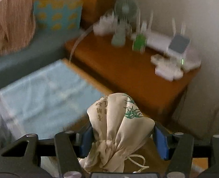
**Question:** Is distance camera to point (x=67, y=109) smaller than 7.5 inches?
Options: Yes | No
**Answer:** No

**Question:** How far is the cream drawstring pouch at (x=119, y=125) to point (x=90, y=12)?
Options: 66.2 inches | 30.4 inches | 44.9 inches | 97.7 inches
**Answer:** 30.4 inches

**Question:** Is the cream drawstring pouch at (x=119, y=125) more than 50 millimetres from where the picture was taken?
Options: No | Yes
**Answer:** Yes

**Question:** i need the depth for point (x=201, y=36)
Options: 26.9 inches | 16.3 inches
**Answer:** 26.9 inches

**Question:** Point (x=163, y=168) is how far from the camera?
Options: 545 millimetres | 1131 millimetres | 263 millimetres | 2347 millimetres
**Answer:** 263 millimetres

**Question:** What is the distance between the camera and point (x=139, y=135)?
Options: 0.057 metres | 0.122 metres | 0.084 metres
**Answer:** 0.122 metres

